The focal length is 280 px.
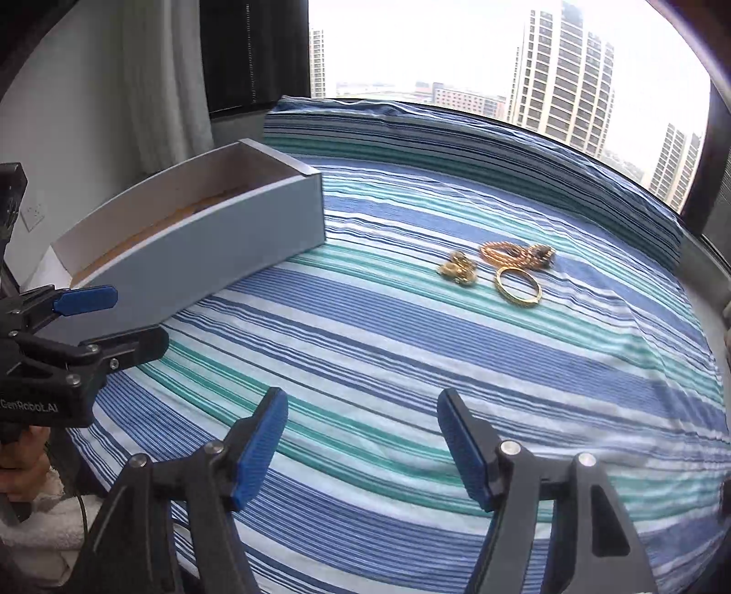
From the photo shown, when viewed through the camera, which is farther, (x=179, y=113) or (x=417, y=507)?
(x=179, y=113)

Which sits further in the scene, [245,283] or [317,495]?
[245,283]

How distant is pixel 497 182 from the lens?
52.5cm

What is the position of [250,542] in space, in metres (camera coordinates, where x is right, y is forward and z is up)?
(-0.081, 0.142, -0.165)

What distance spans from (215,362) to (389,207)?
345 millimetres

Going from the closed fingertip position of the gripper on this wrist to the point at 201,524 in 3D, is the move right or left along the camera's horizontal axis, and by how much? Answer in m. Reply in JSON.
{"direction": "left", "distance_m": 0.039}

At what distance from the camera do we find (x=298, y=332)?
0.269 metres

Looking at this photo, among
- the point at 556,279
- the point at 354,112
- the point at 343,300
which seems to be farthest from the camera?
the point at 354,112

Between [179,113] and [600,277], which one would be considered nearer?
[600,277]

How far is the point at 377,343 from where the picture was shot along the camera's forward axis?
0.861 ft

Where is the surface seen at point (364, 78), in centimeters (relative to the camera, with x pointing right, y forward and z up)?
(0.8, 60.1, 68.5)

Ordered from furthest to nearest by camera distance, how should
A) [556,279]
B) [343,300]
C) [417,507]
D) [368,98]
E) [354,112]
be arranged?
[368,98] → [354,112] → [556,279] → [343,300] → [417,507]

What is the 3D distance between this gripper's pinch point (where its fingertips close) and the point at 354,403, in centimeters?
10.1

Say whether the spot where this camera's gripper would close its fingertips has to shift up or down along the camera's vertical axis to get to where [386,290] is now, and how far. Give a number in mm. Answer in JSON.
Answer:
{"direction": "up", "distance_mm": 63}

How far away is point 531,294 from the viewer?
1.018 ft

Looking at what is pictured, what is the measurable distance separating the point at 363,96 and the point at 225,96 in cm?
52.0

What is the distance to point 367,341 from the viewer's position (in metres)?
0.264

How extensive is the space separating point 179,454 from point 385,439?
0.575ft

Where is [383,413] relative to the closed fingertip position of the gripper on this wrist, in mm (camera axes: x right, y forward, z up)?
(16, 89, -43)

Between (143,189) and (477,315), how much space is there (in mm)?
590

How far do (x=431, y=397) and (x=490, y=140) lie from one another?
55.9 centimetres

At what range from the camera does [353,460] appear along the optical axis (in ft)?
0.628

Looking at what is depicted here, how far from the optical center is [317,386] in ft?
0.765

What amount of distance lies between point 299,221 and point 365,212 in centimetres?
14.0

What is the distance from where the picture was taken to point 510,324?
27.8 centimetres

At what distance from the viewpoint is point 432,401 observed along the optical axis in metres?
0.225

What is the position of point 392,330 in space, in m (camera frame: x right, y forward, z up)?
(0.030, 0.273, -0.015)
